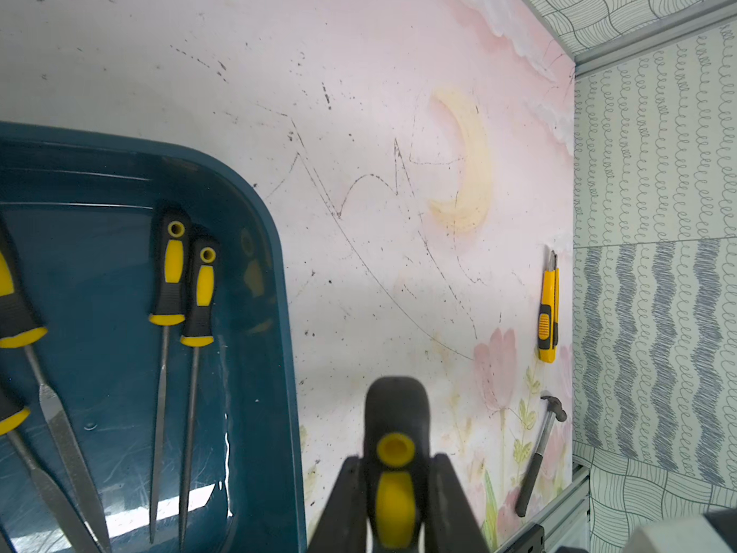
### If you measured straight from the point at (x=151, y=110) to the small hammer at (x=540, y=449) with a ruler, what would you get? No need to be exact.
0.59 m.

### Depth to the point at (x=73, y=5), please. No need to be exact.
0.20 m.

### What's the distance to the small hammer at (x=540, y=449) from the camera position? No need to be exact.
0.52 m.

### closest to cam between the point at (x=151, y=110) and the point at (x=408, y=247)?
The point at (x=151, y=110).

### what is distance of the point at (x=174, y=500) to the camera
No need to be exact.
0.22 m.

